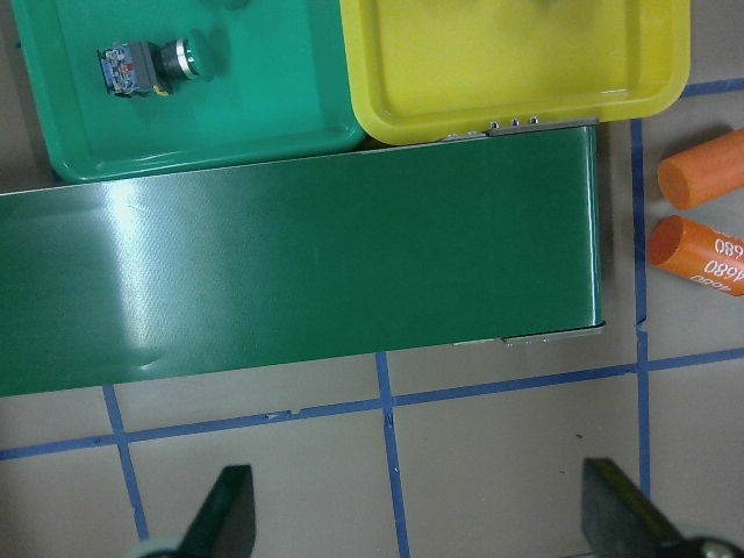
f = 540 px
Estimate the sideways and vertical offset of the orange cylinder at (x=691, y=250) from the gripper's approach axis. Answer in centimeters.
right by 25 cm, up by 5 cm

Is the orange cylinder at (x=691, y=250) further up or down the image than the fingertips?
up

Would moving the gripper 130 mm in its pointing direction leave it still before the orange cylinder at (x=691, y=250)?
yes

